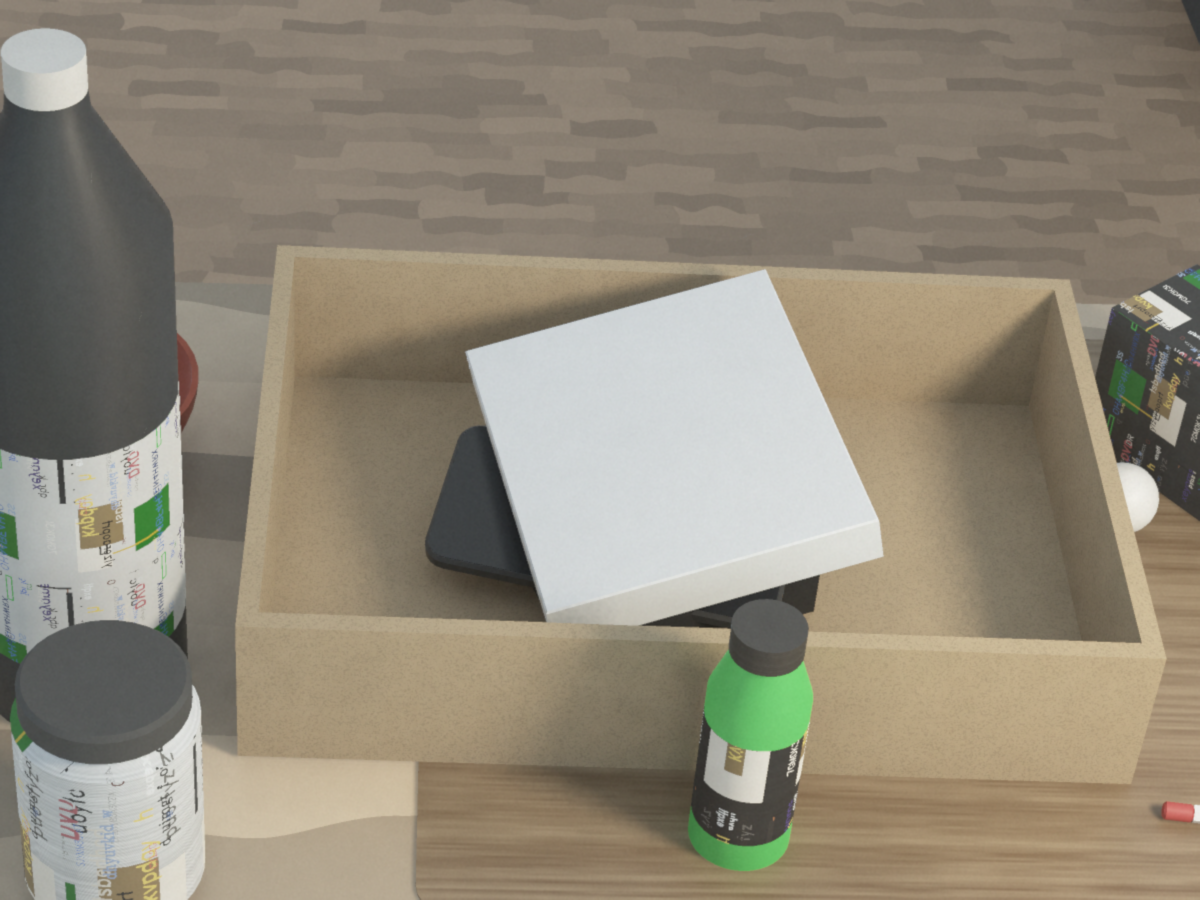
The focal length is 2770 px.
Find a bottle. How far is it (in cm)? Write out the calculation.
Position in the image: (752, 739)
Opposite edges: (701, 727), (805, 742)
Apparent size = √((805 − 701)² + (742 − 727)²) = 105 px
Actual size ≈ 4.1 cm
Distance from the camera = focal length × actual size / apparent size = 2770 × 4.1 / 105 = 108.2 cm
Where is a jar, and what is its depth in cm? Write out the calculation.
Position in the image: (108, 765)
Opposite edges: (14, 763), (201, 758)
Apparent size = √((201 − 14)² + (763 − 758)²) = 187 px
Actual size ≈ 7.0 cm
Distance from the camera = focal length × actual size / apparent size = 2770 × 7.0 / 187 = 103.7 cm
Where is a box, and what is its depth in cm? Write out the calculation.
Position in the image: (670, 456)
Opposite edges: (509, 500), (828, 410)
Apparent size = √((828 − 509)² + (500 − 410)²) = 331 px
Actual size ≈ 14.5 cm
Distance from the camera = focal length × actual size / apparent size = 2770 × 14.5 / 331 = 121.3 cm
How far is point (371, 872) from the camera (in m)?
1.120
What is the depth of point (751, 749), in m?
1.087
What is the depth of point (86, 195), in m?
1.011
